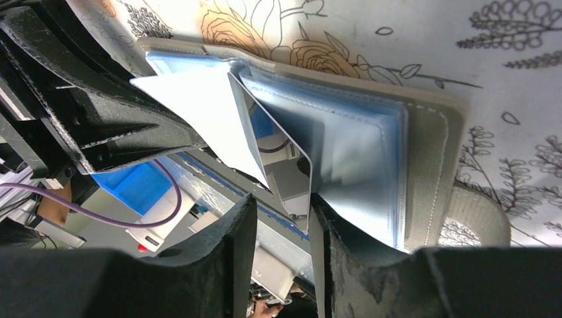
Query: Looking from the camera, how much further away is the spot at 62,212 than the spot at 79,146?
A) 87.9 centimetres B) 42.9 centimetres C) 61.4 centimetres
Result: C) 61.4 centimetres
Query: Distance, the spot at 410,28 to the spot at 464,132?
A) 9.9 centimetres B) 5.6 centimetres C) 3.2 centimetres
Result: C) 3.2 centimetres
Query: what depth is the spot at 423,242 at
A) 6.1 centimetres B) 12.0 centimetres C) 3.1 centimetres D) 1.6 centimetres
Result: B) 12.0 centimetres
